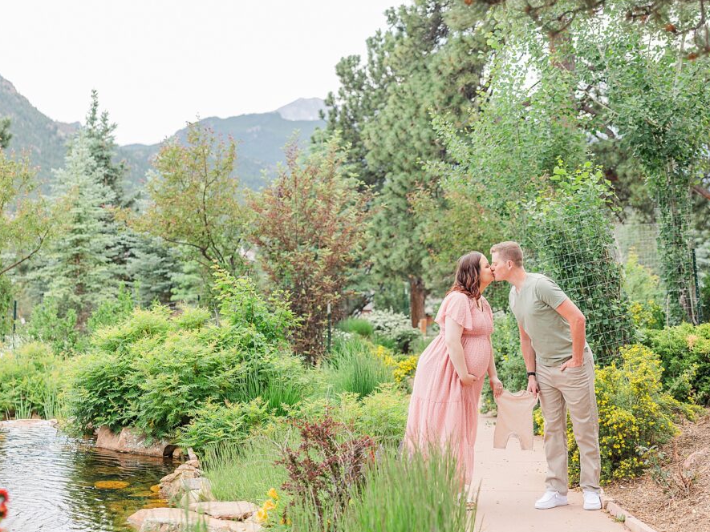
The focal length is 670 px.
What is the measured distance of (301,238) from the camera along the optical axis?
10.2m

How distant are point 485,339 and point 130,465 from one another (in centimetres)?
354

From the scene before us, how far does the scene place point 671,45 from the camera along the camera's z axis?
7622 mm

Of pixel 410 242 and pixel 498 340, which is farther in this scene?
pixel 410 242

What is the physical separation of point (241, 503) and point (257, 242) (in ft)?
21.1

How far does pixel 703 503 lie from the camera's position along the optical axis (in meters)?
3.99

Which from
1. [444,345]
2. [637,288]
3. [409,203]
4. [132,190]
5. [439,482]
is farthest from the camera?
[132,190]

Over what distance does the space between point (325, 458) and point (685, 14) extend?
19.7 feet

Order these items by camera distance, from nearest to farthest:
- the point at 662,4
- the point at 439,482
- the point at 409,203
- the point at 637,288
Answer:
the point at 439,482
the point at 662,4
the point at 637,288
the point at 409,203

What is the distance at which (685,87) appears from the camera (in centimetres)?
735

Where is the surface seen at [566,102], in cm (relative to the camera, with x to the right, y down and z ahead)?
(236, -182, 757)

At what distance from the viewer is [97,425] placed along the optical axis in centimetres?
672

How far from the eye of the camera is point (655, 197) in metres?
8.21

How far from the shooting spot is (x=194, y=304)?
58.8ft

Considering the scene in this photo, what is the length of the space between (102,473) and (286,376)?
193 cm

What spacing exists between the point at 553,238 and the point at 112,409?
4.68 metres

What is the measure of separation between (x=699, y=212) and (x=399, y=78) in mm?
9423

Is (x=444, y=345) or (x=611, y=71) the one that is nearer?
(x=444, y=345)

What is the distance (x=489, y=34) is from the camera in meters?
7.70

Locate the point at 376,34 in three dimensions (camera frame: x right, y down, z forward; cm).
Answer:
(63, -681, 1978)

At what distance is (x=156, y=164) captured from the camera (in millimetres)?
12073

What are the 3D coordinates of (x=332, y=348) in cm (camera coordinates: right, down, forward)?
(-34, 124, 1010)

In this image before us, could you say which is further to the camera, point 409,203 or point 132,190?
point 132,190
